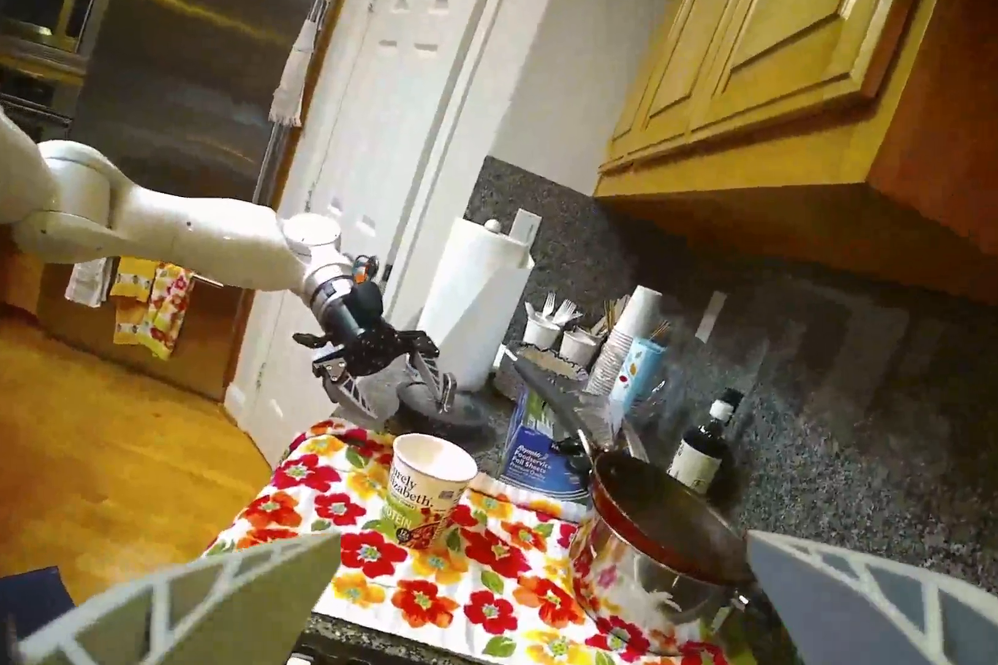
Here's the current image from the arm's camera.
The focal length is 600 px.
**Question:** In the wrist camera image, does the pot at 657,561 need to be moved right or left to be at the cup at 434,473?
[A] right [B] left
**Answer:** [B] left

**Question:** Robot gripper fingers open to 20 cm: is the cup at 434,473 narrow enough to fit between them?
[A] No [B] Yes
**Answer:** [B] Yes

